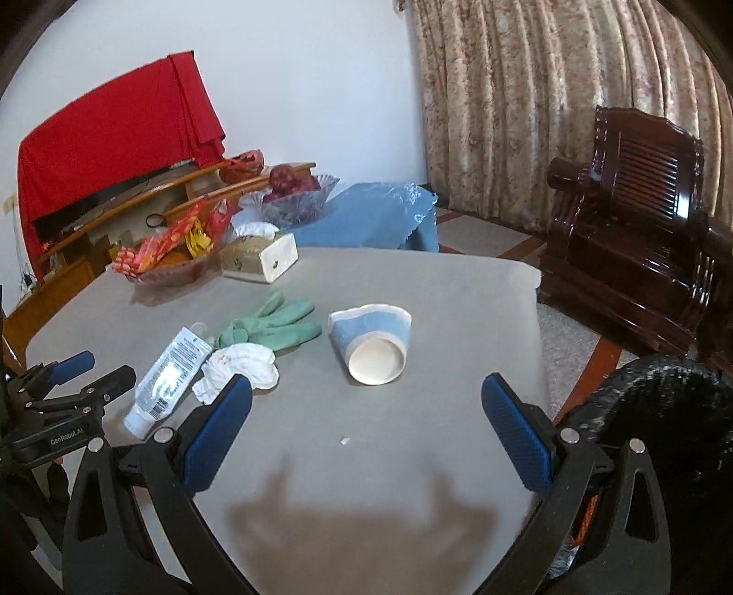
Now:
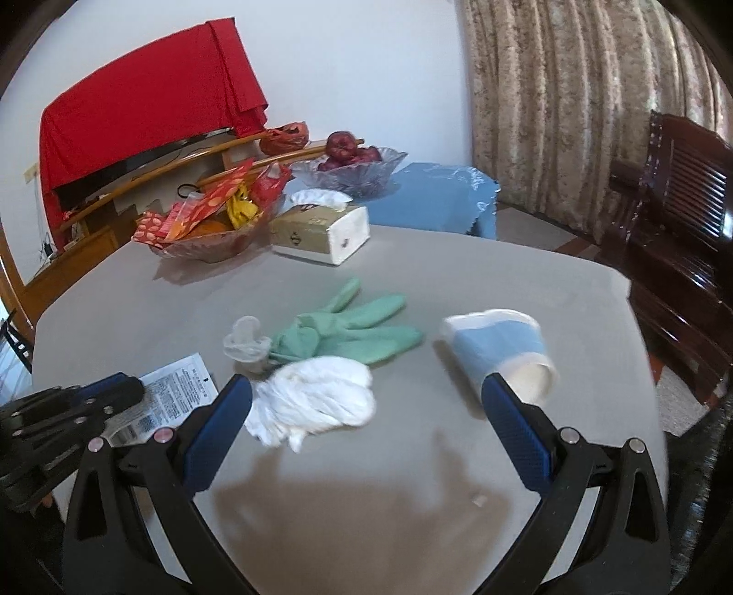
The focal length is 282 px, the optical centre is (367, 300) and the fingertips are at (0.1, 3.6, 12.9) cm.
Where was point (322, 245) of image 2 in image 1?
[257, 268]
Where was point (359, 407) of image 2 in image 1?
[264, 375]
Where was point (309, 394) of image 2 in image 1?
[231, 367]
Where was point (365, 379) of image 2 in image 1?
[270, 358]
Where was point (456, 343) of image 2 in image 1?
[333, 331]
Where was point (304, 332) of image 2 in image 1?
[237, 332]
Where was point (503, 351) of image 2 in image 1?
[358, 332]
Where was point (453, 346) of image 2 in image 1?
[332, 333]
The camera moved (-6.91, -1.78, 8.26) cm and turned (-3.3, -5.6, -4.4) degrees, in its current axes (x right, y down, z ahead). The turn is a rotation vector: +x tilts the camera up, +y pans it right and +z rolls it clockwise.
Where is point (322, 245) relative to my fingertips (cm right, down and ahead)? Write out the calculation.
Match in image 1: (257, 268)
Lens distortion: too large to triangulate
Depth by eye ≈ 33.7 cm
Right of the camera ≈ -5.5 cm
Down from the camera ≈ -6.7 cm
Offset = (right, down, depth) - fingertips = (-5.5, -6.7, 33.7) - (0.1, 3.6, 12.9) = (-5.6, -10.3, 20.8) cm
Between the fingers? no
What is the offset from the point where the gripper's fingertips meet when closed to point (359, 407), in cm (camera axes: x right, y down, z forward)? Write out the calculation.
Match in image 1: (264, 375)
Lens distortion: too large to triangulate
Depth by eye ≈ 16.4 cm
Right of the camera ≈ -0.5 cm
Down from the camera ≈ 6.6 cm
Offset = (right, down, depth) - fingertips = (-0.5, 6.6, 16.4) - (0.1, 3.6, 12.9) = (-0.6, 3.0, 3.5) cm
Between the fingers? no
